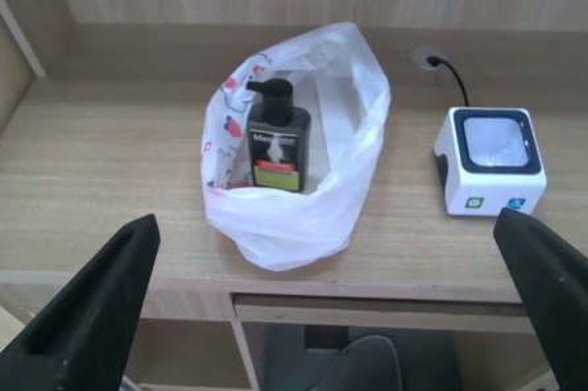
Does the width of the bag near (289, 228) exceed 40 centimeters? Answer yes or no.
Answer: No
